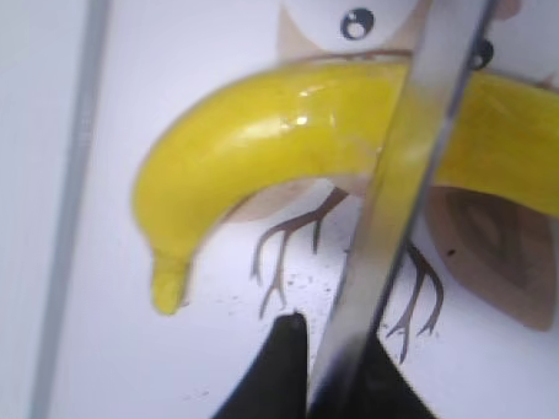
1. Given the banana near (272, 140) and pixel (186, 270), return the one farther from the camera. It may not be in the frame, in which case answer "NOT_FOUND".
Pixel (186, 270) is further.
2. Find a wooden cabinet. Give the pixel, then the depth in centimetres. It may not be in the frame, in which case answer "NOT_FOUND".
NOT_FOUND
